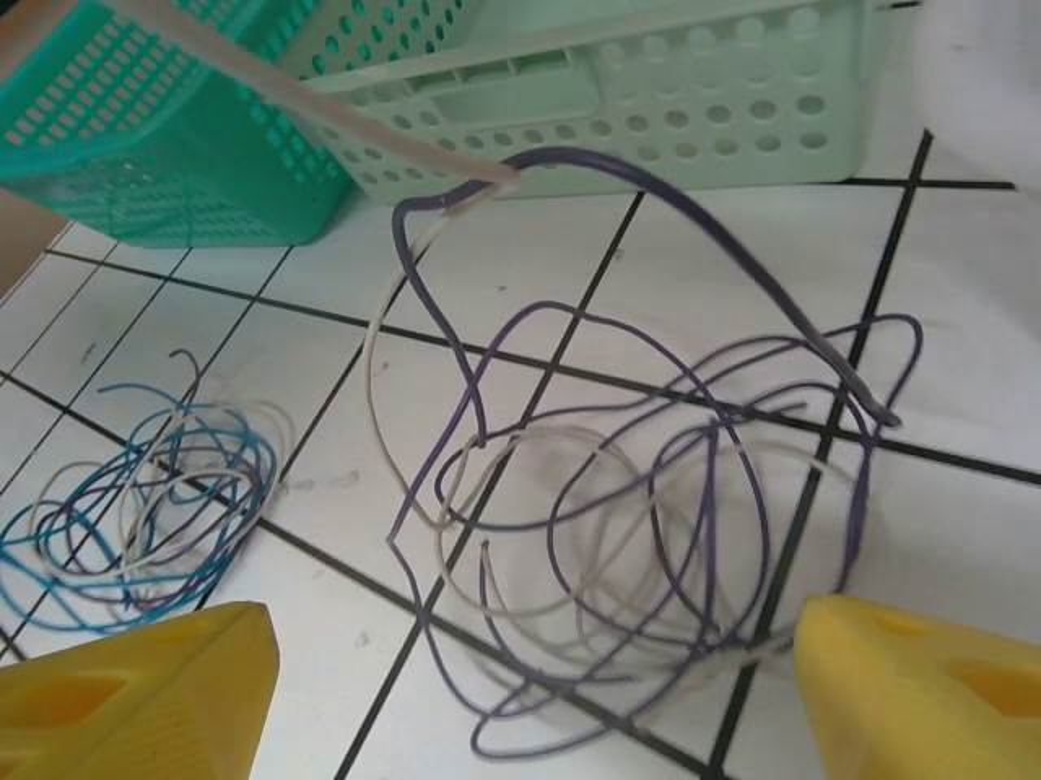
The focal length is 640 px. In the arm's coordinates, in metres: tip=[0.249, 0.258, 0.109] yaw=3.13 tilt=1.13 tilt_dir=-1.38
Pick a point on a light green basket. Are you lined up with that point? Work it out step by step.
Light green basket: at (718, 93)
Going straight down, the gripper lands at: (686, 730)
Gap right in the picture ~ 0.052 m
Gap up in the picture ~ 0.180 m
Picture right, in the arm's axes = (cos(yaw), sin(yaw)) = (cos(3.13), sin(3.13)) = (-1.000, 0.012)
Picture up, in the arm's axes = (-sin(yaw), cos(yaw)) = (-0.012, -1.000)
Move = gap right * picture right + gap up * picture up = 0.052 * (-1.000, 0.012) + 0.180 * (-0.012, -1.000) = (-0.054, -0.179) m
New position = tip + move = (0.249, 0.258) + (-0.054, -0.179) = (0.195, 0.079) m
Length of the move = sqrt((-0.054)**2 + (-0.179)**2) = 0.187 m
Lined up (within 0.02 m)? 0.187 >= 0.02, so no
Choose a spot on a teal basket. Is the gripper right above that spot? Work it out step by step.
Teal basket: at (124, 137)
Going straight down, the gripper lands at: (686, 730)
Gap right in the picture ~ -0.172 m
Gap up in the picture ~ 0.216 m
Picture right, in the arm's axes = (cos(yaw), sin(yaw)) = (cos(3.13), sin(3.13)) = (-1.000, 0.012)
Picture up, in the arm's axes = (-sin(yaw), cos(yaw)) = (-0.012, -1.000)
Move = gap right * picture right + gap up * picture up = -0.172 * (-1.000, 0.012) + 0.216 * (-0.012, -1.000) = (0.169, -0.218) m
New position = tip + move = (0.249, 0.258) + (0.169, -0.218) = (0.418, 0.040) m
Length of the move = sqrt(0.169**2 + (-0.218)**2) = 0.276 m
Lined up (within 0.02 m)? 0.276 >= 0.02, so no
